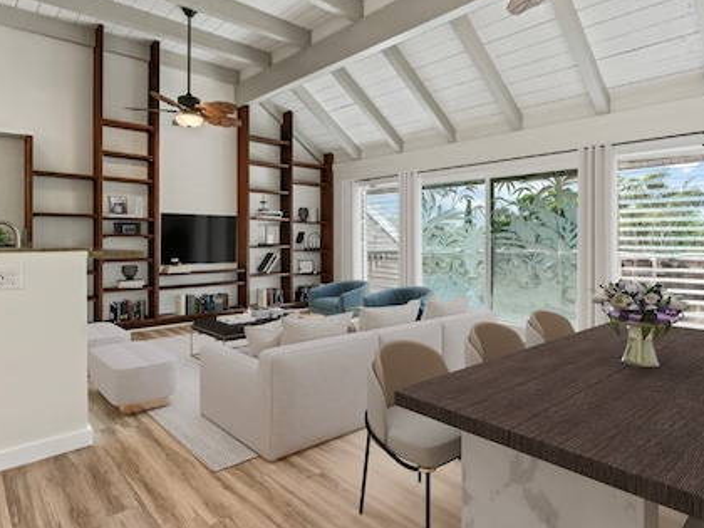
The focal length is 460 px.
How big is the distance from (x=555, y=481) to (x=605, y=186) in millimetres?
4002

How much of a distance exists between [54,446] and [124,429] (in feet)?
1.44

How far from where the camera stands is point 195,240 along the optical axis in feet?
22.2

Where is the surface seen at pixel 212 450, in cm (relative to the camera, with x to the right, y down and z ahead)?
(-82, 109, 283)

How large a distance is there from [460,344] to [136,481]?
2408 millimetres

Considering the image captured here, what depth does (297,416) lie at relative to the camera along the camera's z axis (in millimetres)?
2751

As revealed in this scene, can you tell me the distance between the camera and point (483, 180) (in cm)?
601

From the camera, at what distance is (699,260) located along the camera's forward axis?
13.6 feet

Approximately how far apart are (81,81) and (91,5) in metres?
1.37

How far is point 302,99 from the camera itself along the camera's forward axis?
6.89 m

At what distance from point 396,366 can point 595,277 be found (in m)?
3.49

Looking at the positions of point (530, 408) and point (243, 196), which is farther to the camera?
point (243, 196)

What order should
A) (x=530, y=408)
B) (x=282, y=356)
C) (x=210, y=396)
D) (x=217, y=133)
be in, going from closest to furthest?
(x=530, y=408), (x=282, y=356), (x=210, y=396), (x=217, y=133)

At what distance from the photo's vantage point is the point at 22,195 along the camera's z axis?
5.39 meters

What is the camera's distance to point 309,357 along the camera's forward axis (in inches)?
107

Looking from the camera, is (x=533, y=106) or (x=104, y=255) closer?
(x=104, y=255)

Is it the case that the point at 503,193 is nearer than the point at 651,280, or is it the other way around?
the point at 651,280

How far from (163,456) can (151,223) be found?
13.9 ft

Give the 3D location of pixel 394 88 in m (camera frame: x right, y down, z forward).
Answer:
(0.58, -2.36, 5.90)

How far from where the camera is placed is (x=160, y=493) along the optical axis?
2401mm

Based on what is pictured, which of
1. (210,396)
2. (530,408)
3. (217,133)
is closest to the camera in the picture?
(530,408)

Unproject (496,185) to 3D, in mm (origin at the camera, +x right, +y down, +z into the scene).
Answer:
(1921, -1053, 5860)

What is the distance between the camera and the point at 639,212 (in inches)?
177
